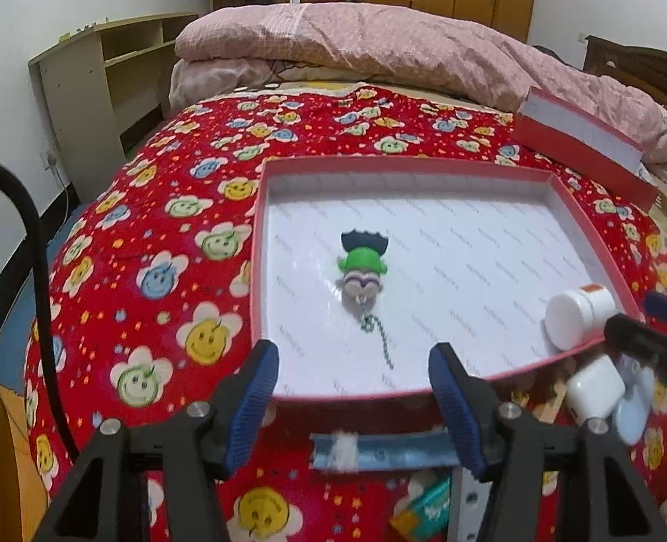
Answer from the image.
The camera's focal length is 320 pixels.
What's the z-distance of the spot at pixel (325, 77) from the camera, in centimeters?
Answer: ~62.0 cm.
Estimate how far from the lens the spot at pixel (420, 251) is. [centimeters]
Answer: ~22.1 cm.
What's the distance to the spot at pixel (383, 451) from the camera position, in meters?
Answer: ~0.134 m.
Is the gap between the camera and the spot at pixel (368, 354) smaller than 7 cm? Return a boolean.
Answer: False
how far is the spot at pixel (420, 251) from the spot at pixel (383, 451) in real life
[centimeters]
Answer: ~13.9 cm.
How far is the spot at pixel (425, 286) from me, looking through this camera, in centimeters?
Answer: ~20.3 cm.
